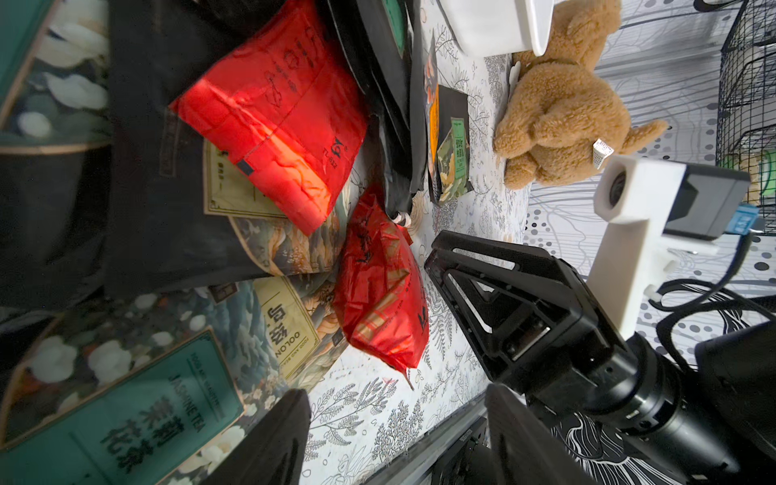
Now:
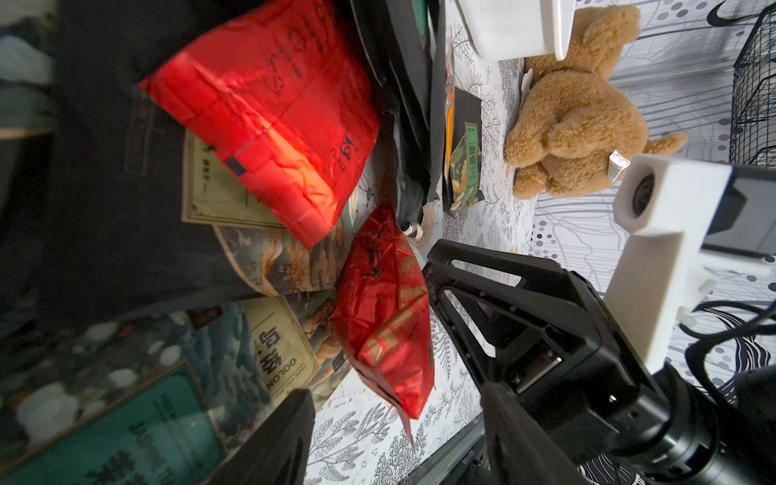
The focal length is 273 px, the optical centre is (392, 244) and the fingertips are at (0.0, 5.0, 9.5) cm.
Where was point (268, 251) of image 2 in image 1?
[273, 238]
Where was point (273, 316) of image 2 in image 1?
[279, 294]
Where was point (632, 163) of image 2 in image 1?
[610, 158]
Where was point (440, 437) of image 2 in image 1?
[437, 414]
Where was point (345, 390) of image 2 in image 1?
[344, 363]
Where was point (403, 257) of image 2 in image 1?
[388, 242]
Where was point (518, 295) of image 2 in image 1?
[513, 276]
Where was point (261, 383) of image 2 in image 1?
[270, 351]
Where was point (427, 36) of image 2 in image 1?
[406, 45]
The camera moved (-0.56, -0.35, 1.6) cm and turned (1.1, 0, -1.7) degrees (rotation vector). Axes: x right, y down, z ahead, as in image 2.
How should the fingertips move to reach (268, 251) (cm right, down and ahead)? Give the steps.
In image 1: (273, 238)
Lens distortion: small
Without the rotation = (273, 238) rotated by (-1.1, 0, 1.7) degrees = (273, 240)
Shift in y = 240 - 251 = -11 px
Pixels from centre = 240 - 244 = -4 px
Depth = (focal length * move down - pixels from centre * move ahead) / shift = (273 * (-0.35) - (-4) * 1.6) / (-11) = (-95.55 - (-6.4)) / (-11) = -89.15 / (-11) = 8.1 cm
Right of the camera = (x - centre x) * depth / focal length = (268 - 392) * 8.1 / 273 = -3.7 cm
Down from the camera = (y - centre y) * depth / focal length = (251 - 244) * 8.1 / 273 = 0.2 cm
Offset = (right, down, depth) - fingertips = (-3.7, 0.2, 8.1) - (0.0, 5.0, 9.5) = (-3.7, -4.8, -1.4) cm
Between the fingers? no
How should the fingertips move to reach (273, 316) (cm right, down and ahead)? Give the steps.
In image 1: (279, 294)
Lens distortion: small
Without the rotation = (279, 294) rotated by (-1.1, 0, 1.7) degrees = (277, 296)
Shift in y = 296 - 316 = -20 px
Pixels from centre = 296 - 244 = 52 px
Depth = (focal length * move down - pixels from centre * move ahead) / shift = (273 * (-0.35) - 52 * 1.6) / (-20) = (-95.55 - 83.2) / (-20) = -178.75 / (-20) = 8.9 cm
Right of the camera ≈ -3.9 cm
Down from the camera ≈ 2.2 cm
Offset = (right, down, depth) - fingertips = (-3.9, 2.2, 8.9) - (0.0, 5.0, 9.5) = (-3.9, -2.8, -0.6) cm
Between the fingers? no
